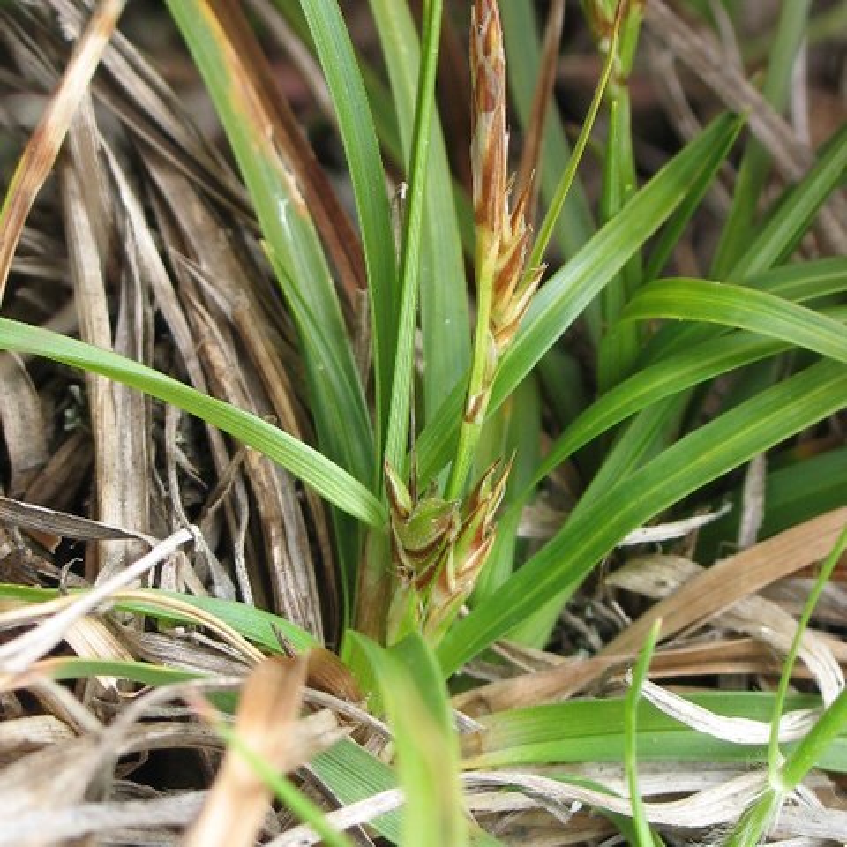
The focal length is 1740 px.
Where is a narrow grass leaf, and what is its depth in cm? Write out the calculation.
Pixel: (584, 283)
Opposite edges: (419, 463), (729, 117)
Apparent size = sqrt((729 - 419)^2 + (463 - 117)^2) = 465 px
Real size: about 3.5 cm
Depth = focal length * real size / apparent size = 1740 * 3.5 / 465 = 13.1 cm
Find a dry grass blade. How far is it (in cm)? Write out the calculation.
Pixel: (127, 337)
Opposite edges: (82, 101), (131, 560)
Apparent size = sqrt((131 - 82)^2 + (560 - 101)^2) = 462 px
Real size: about 3.6 cm
Depth = focal length * real size / apparent size = 1740 * 3.6 / 462 = 13.6 cm
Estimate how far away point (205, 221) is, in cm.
14.8
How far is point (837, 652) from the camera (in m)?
0.133
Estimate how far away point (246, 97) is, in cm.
14.1
